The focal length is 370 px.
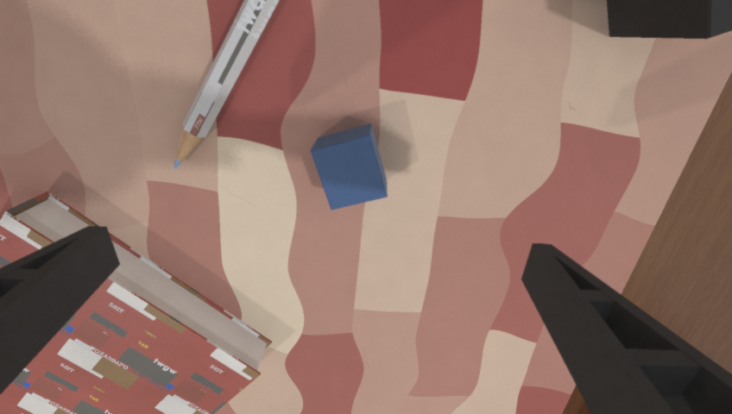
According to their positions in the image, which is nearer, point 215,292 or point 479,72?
point 479,72

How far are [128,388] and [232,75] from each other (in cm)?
15.6

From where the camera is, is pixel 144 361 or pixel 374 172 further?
pixel 144 361

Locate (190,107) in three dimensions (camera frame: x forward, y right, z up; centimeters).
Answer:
(13.7, -6.5, 3.7)

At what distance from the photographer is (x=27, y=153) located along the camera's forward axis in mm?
148

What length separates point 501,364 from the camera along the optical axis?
187mm

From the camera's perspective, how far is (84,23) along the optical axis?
0.415ft

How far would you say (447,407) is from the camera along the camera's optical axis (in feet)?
0.66

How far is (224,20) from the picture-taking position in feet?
0.41

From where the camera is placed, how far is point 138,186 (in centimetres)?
15.2

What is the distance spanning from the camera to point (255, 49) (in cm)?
12.8

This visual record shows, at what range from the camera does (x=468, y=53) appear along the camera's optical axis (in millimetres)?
126

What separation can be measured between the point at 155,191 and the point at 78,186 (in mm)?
33

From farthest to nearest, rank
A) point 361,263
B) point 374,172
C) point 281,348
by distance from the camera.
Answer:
point 281,348 → point 361,263 → point 374,172

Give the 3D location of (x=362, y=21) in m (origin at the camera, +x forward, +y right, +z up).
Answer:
(0.123, -0.001, 0.062)

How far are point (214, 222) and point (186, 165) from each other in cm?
2.7

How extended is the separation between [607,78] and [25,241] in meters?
0.22

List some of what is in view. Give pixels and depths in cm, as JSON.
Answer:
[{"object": "pencil", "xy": [224, 72], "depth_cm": 12.3}, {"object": "book", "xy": [127, 335], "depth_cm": 16.1}, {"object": "block", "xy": [350, 166], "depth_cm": 12.6}]
